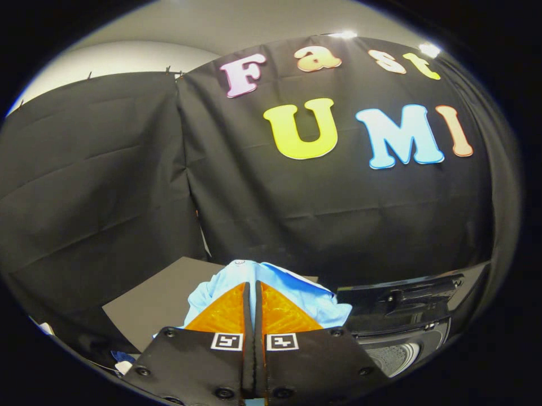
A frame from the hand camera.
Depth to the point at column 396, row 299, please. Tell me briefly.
From the viewpoint of this photo, the point at column 396, row 299 is 225 mm away.
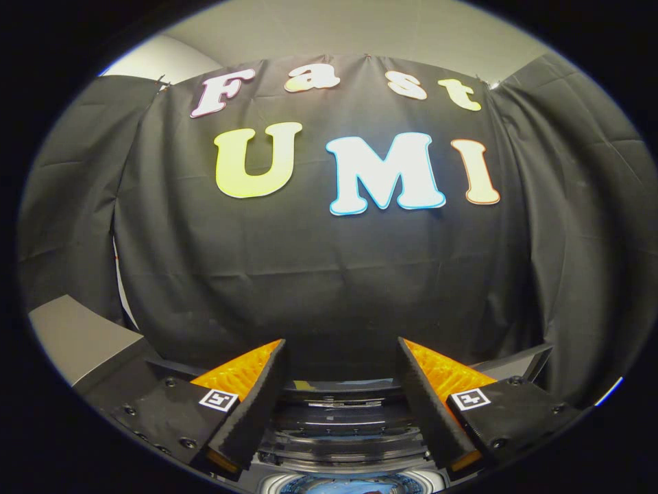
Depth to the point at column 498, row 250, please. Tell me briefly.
From the viewpoint of this photo, the point at column 498, row 250 is 660 mm away.
